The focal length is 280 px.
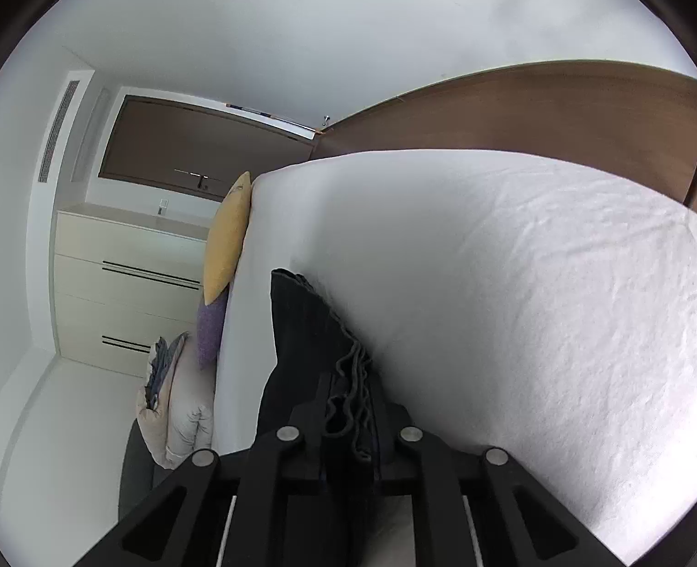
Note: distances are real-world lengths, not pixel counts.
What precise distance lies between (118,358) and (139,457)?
1.38 meters

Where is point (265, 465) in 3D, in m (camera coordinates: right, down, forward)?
(-0.021, 0.046, 0.060)

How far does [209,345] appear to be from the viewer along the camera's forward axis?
1.14m

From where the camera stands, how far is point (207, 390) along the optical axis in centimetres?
111.4

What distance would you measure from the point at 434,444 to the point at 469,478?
0.59 inches

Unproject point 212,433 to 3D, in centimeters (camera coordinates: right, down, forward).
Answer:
(-67.2, 71.9, 112.8)

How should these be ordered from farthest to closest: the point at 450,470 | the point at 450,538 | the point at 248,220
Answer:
1. the point at 248,220
2. the point at 450,470
3. the point at 450,538

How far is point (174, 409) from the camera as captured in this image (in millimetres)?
1068

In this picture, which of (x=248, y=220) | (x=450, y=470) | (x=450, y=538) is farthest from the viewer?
(x=248, y=220)

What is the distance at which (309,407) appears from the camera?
92 mm

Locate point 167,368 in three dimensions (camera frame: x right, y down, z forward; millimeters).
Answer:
(-953, 428, 1214)

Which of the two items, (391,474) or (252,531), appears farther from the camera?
(391,474)

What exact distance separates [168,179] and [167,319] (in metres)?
1.56

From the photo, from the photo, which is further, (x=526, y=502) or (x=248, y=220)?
(x=248, y=220)

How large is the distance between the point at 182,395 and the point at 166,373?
214 millimetres

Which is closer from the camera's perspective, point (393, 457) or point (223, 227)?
point (393, 457)

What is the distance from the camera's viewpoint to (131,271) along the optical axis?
229.7 centimetres

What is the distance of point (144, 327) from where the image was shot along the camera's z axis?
2441mm

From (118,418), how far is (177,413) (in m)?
1.76

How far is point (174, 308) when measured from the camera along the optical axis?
8.446 feet

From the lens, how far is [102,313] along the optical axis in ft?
7.21

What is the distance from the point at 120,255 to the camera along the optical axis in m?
2.21

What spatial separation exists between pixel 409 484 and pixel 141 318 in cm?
324.8
